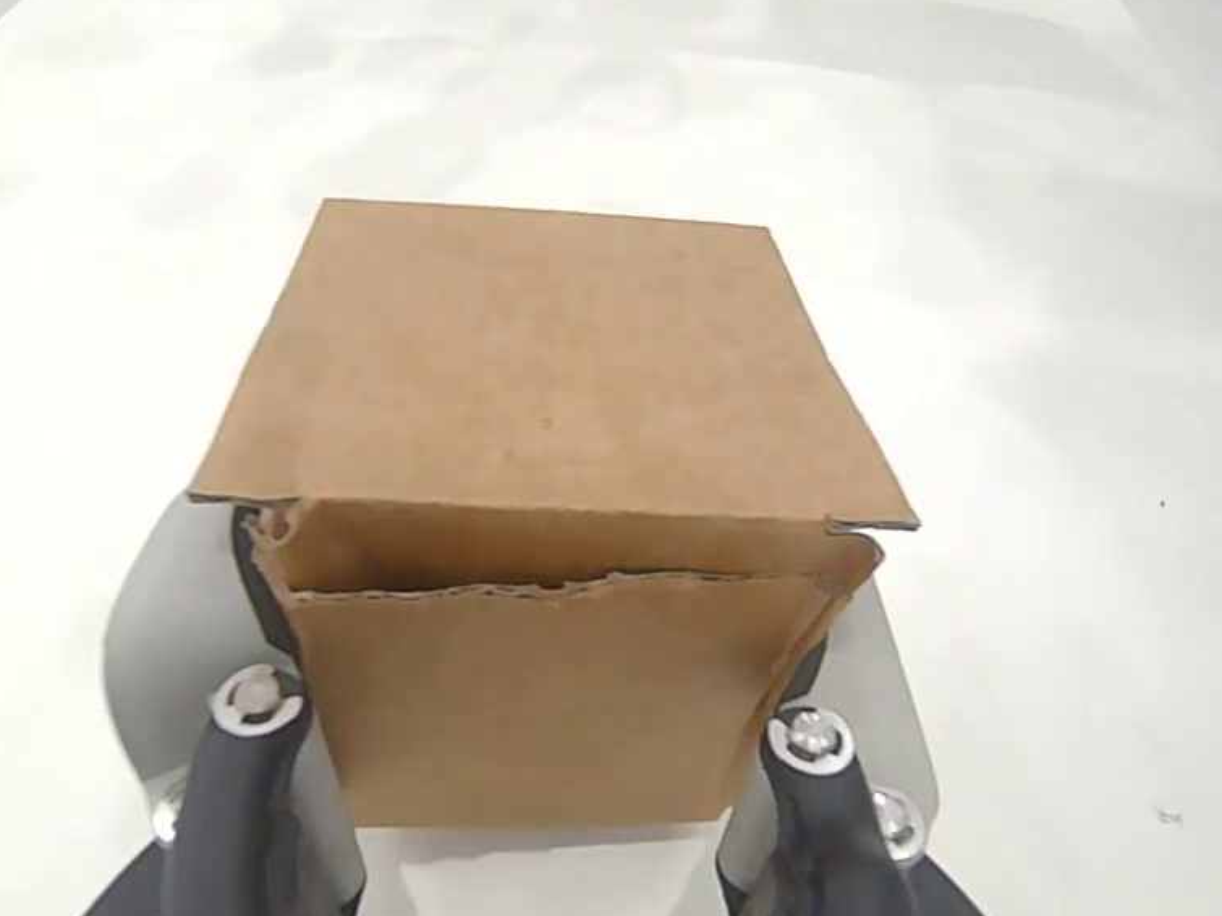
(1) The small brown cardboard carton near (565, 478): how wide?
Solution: 70 mm
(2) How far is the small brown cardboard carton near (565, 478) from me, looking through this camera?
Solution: 90 mm
